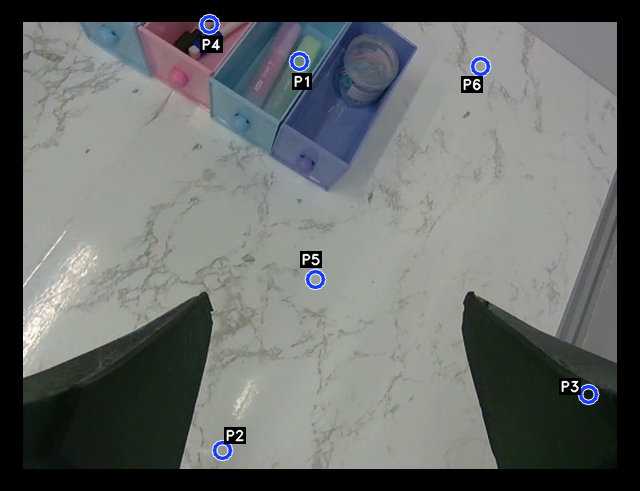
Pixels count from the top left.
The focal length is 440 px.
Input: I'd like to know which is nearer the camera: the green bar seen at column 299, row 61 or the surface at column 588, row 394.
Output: Looks like the surface at column 588, row 394.
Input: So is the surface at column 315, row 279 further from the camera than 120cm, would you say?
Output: no
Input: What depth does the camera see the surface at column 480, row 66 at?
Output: Maybe 57cm.
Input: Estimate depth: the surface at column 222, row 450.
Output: Estimated at 41cm.
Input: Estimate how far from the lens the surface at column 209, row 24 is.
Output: Around 49cm.
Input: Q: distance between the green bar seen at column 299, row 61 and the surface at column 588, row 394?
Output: It's about 48cm.
